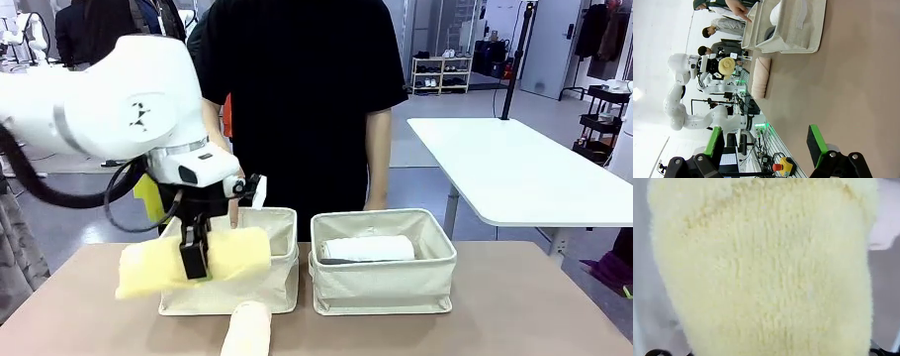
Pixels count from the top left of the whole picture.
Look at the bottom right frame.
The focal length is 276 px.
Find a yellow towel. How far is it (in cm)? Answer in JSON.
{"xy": [765, 271], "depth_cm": 7.1}
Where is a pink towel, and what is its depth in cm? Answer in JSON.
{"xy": [892, 215], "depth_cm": 24.7}
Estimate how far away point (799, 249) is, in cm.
7.1
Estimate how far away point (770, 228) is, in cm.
6.9
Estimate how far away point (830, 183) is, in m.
0.07
